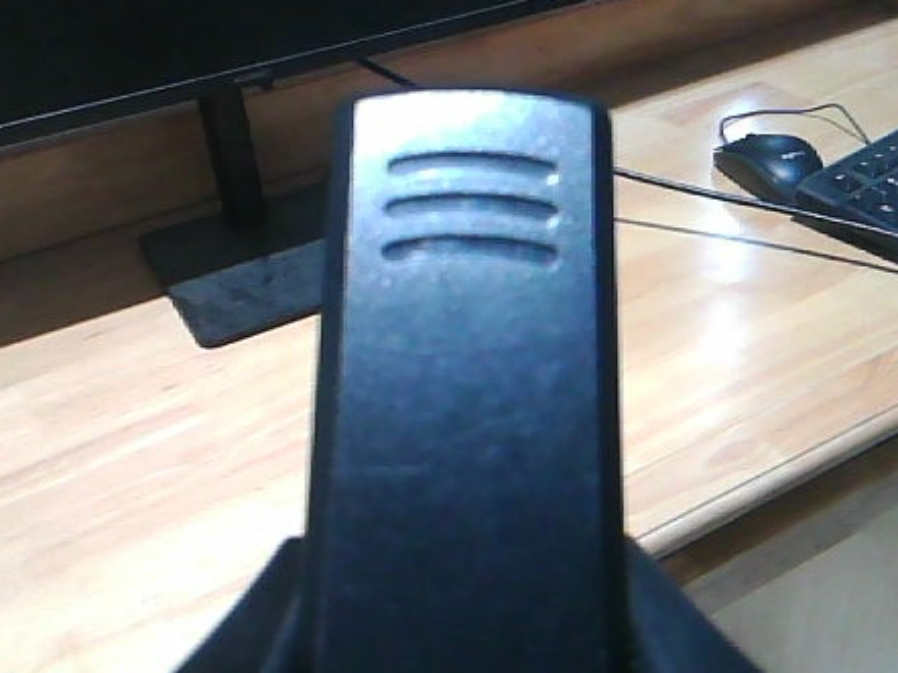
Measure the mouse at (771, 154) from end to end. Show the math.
Real size ≈ 5.6 cm
Edge pixels: (746, 188), (787, 134)
Apparent size = √((787 - 746)² + (188 - 134)²) = 68 px
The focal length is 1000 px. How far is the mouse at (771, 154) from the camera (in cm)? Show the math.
Depth = focal length · real size / apparent size = 1000 · 5.6 / 68 = 82.4 cm
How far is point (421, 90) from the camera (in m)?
0.12
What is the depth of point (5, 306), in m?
0.75
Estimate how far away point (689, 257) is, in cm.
74.2
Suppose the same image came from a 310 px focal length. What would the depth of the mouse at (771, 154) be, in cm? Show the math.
Depth = focal length · real size / apparent size = 310 · 5.6 / 68 = 25.5 cm
